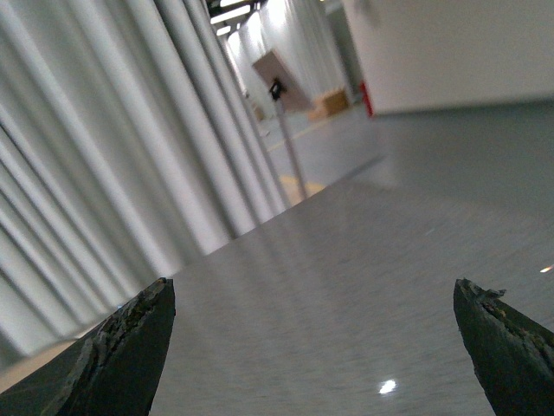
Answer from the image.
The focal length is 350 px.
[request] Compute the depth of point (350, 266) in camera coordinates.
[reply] Roughly 434 mm.
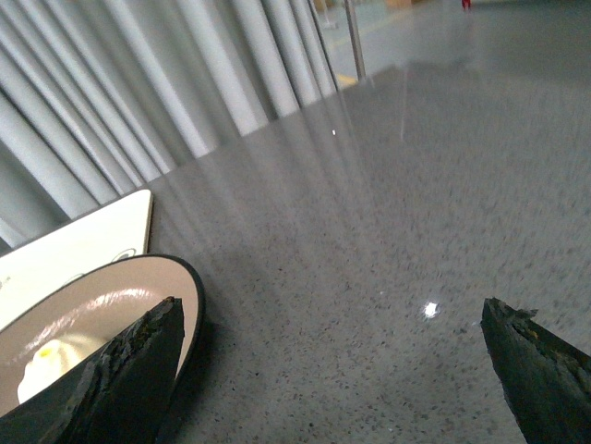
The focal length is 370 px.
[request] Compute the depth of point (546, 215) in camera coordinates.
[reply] Roughly 254 mm.
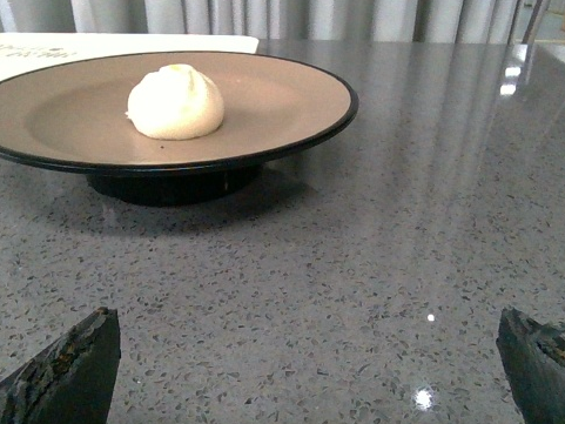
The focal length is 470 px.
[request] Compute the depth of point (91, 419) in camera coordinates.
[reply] Roughly 84 mm.
